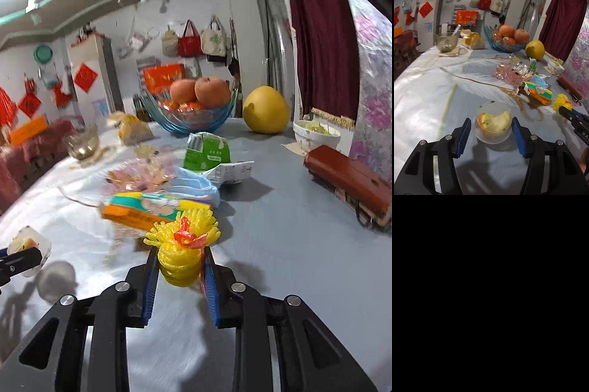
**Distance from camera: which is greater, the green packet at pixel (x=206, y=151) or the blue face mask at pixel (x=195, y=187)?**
The green packet

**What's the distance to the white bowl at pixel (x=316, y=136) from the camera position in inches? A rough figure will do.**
Around 11 inches

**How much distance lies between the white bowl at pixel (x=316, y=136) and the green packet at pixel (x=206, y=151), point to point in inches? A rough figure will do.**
Around 9 inches

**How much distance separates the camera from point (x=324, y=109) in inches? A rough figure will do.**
Around 25 inches

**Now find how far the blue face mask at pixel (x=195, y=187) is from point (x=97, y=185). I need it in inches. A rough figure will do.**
Around 8 inches

